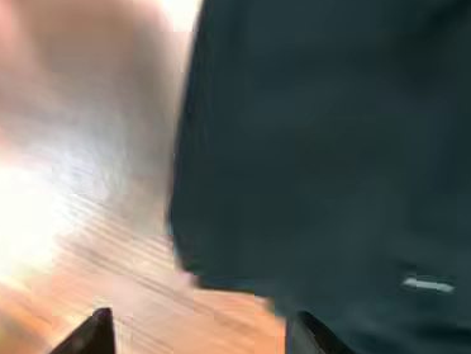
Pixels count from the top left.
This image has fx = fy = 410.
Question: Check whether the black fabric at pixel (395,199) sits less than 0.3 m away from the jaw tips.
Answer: Yes.

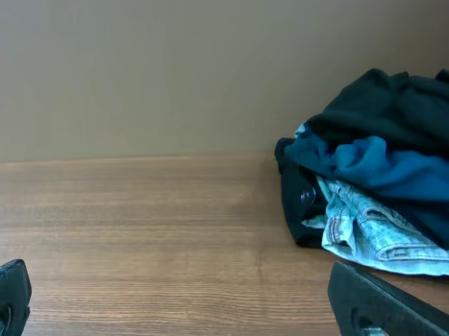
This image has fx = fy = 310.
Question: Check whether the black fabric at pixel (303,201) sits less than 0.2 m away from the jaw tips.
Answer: No.

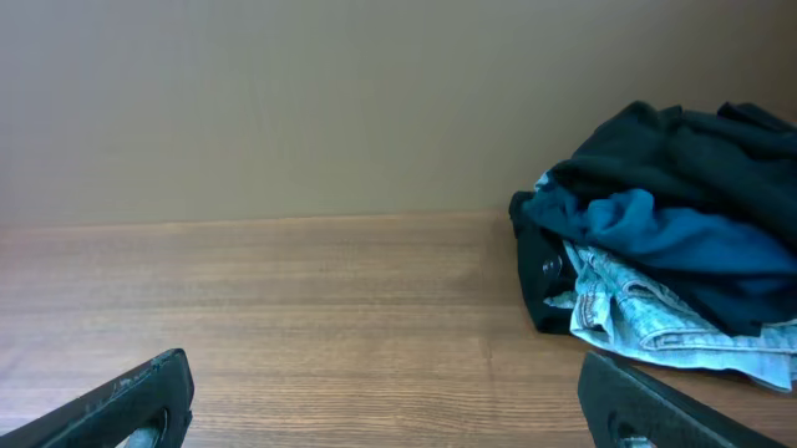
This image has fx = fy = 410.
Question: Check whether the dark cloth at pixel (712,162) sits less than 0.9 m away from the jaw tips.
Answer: Yes.

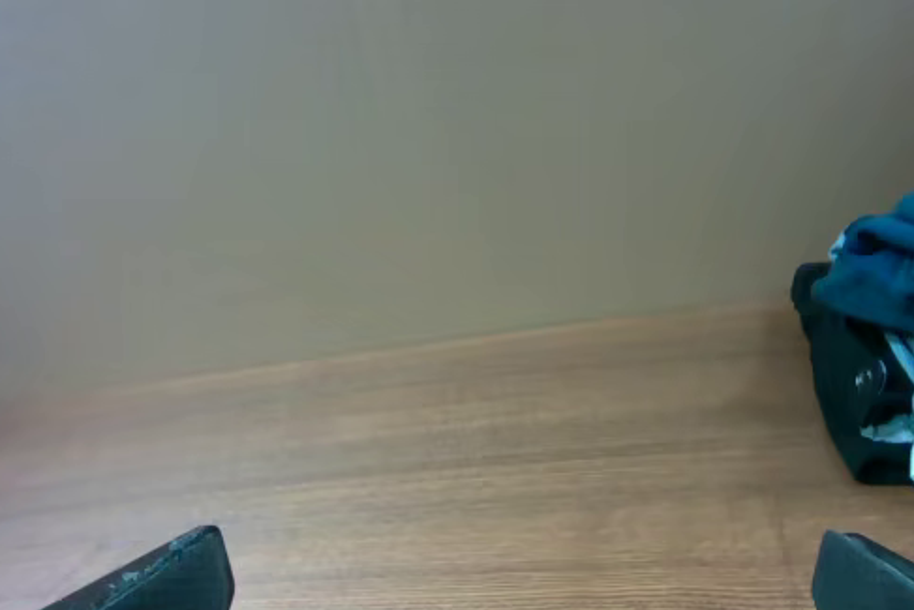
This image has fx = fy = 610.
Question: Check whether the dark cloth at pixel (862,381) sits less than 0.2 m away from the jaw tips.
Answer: No.

